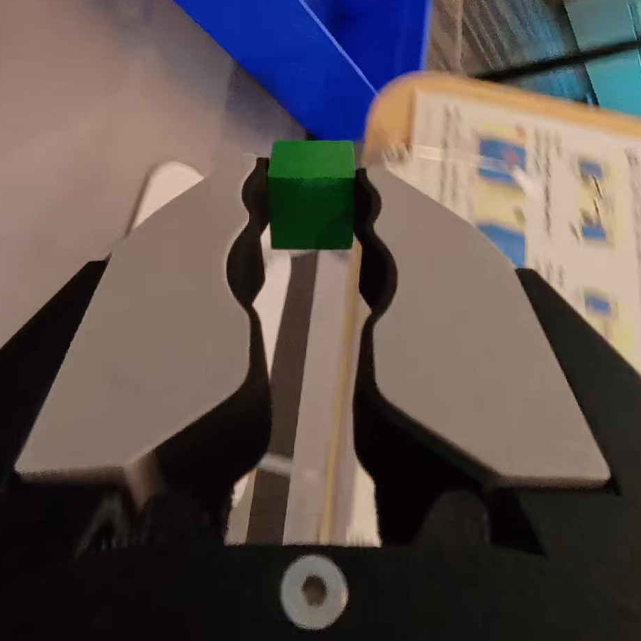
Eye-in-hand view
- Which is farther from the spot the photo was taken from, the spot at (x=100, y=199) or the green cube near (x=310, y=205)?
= spot at (x=100, y=199)
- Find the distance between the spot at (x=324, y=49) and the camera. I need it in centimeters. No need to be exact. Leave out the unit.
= 39
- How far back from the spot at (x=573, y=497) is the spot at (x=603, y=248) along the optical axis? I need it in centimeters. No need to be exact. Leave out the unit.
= 26
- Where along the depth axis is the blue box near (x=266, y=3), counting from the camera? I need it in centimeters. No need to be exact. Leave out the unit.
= 36
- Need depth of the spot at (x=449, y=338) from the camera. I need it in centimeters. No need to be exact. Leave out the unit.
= 8
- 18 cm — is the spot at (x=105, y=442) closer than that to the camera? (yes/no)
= yes
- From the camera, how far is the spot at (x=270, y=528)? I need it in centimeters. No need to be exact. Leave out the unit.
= 50
